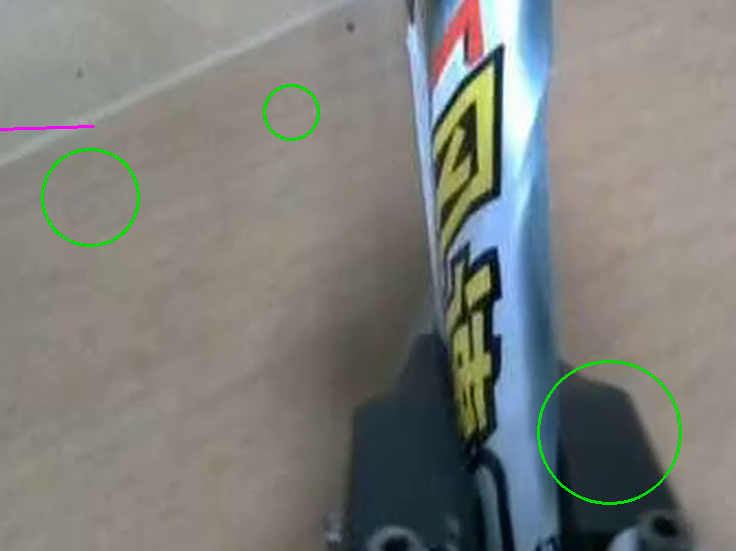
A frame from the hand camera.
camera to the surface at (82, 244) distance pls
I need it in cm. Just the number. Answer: 17.1
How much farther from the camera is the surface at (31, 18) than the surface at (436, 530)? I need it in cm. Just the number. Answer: 9.4
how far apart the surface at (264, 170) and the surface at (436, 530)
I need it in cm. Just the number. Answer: 10.2
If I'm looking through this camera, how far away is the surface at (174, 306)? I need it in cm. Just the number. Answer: 16.6
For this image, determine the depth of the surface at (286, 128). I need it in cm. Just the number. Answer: 18.0
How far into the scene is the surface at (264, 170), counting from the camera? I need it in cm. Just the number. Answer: 17.7
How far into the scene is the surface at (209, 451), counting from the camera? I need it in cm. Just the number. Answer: 15.5
